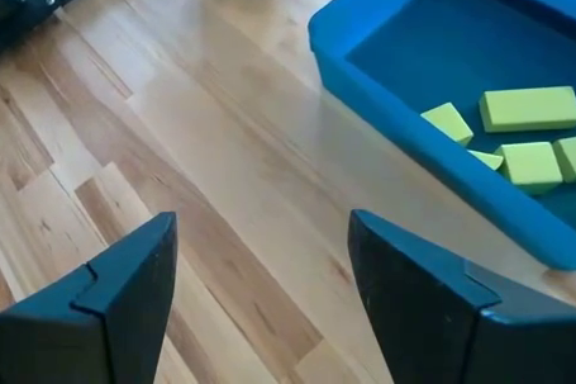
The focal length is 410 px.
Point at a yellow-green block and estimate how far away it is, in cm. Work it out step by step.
Pixel: (533, 109)
Endpoints: (529, 89), (532, 130)
Span in the image = sqrt((532 - 529)^2 + (130 - 89)^2) = 41 px
Real span ≈ 3.1 cm
Distance from the camera = focal length * real span / span in the image = 410 * 3.1 / 41 = 31.0 cm
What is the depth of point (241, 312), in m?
0.301
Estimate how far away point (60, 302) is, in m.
0.061
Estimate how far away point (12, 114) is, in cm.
42.7
